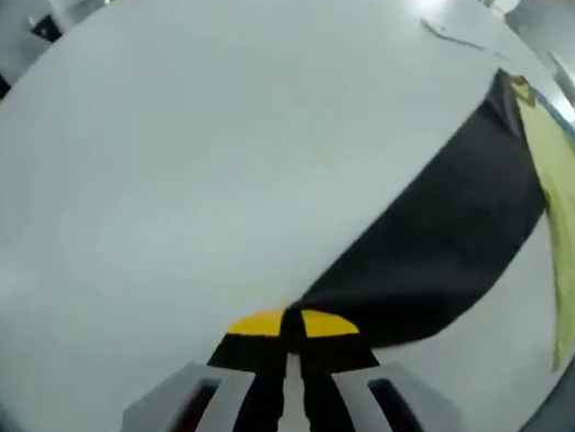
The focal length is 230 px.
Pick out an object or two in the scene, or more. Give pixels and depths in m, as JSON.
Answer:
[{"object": "black sleeve", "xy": [424, 228], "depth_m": 0.132}]

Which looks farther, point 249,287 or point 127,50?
point 127,50

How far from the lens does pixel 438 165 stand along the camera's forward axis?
14.8cm

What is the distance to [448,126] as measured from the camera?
0.165 m

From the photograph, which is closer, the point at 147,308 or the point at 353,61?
the point at 147,308

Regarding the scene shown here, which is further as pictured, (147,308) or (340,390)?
(147,308)

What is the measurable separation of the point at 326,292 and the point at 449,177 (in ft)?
0.409

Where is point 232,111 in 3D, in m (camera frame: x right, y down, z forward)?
(-0.043, -0.081, 0.166)

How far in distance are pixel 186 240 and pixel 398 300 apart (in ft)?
0.442

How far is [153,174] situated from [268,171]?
87 mm

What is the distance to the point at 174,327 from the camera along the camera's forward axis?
0.412ft

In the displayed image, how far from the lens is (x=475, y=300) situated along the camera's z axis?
0.121m

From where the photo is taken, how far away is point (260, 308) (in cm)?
13.0

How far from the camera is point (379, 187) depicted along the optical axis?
149 millimetres

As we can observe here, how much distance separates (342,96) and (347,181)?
7.7cm

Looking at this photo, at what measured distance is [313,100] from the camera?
16.8cm

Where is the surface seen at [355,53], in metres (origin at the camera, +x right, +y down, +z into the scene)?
(0.068, -0.163, 0.188)

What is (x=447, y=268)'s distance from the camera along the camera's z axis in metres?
0.124
